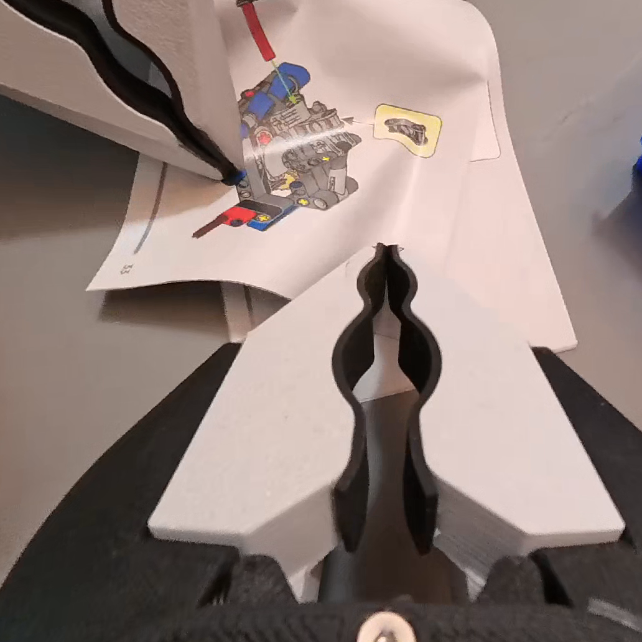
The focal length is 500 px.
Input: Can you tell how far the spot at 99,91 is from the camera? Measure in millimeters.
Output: 118
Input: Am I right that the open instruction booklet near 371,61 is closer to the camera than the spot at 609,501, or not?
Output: nope
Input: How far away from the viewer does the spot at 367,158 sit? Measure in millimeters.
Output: 155
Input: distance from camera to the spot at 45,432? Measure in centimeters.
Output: 13.9
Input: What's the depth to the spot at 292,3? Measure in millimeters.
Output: 154
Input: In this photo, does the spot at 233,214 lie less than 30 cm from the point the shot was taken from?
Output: yep
